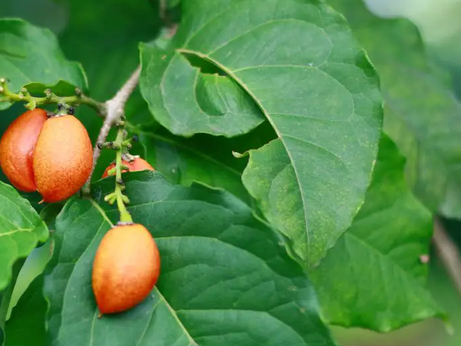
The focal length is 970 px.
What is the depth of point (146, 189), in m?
0.262
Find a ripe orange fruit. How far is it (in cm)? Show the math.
Location: (124, 268)
Edge pixels: (110, 313), (139, 224)
Span in the image = sqrt((139 - 110)^2 + (313 - 224)^2) = 94 px
Actual span ≈ 2.3 cm
Distance = focal length * actual span / span in the image = 970 * 2.3 / 94 = 23.7 cm
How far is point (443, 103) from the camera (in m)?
0.367
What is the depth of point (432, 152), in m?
0.368
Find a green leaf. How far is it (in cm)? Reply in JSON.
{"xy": [285, 92], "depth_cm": 26.5}
